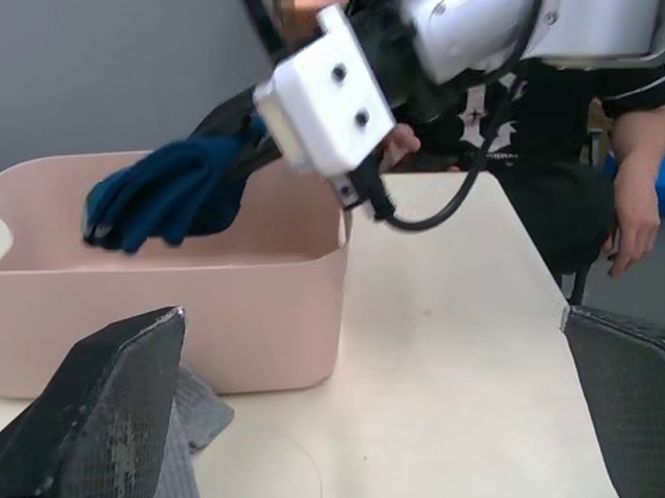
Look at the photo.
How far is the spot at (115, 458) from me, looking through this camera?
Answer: Looks like 0.07 m.
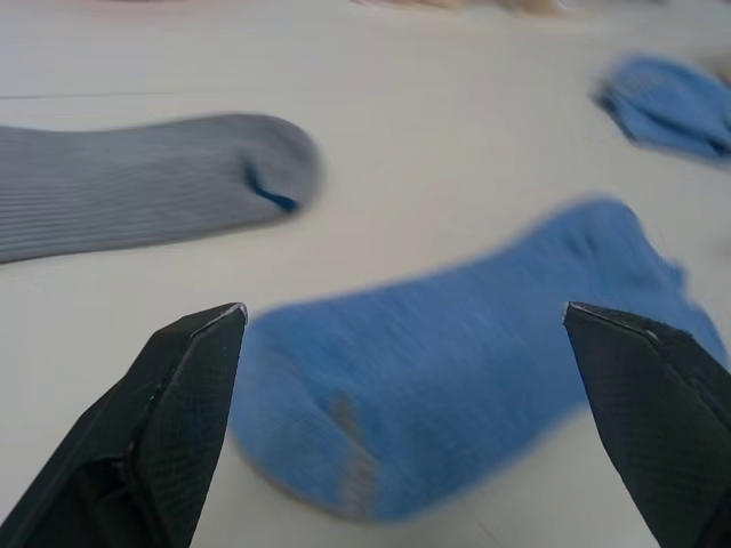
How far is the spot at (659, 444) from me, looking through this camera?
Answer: Looks like 0.07 m.
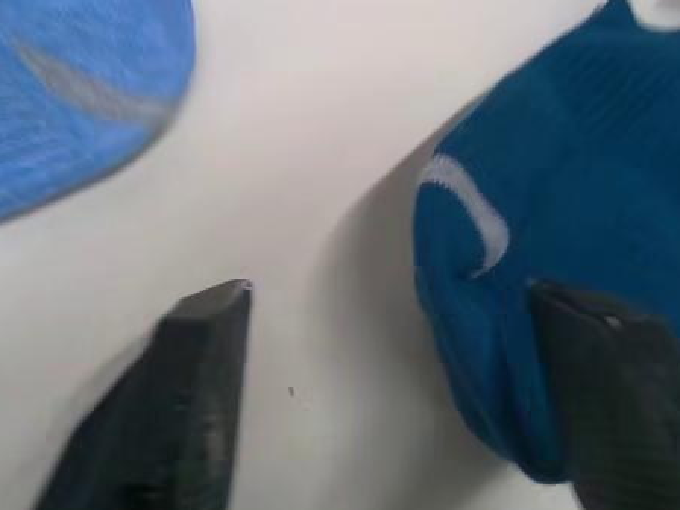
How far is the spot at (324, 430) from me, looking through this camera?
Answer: Looks like 0.11 m.
